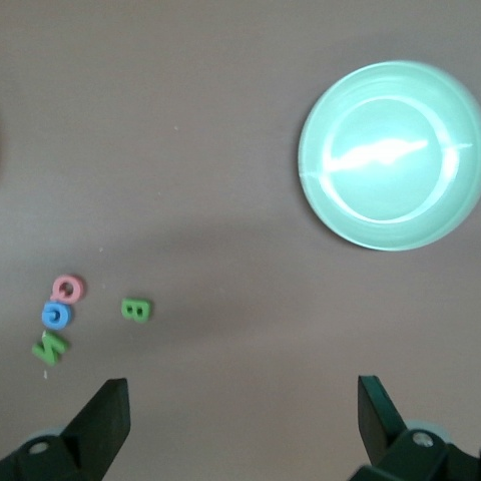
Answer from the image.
Input: Is 9 inches more than the distance from the fingertips to the green plate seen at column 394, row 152? Yes or no?
Output: No.
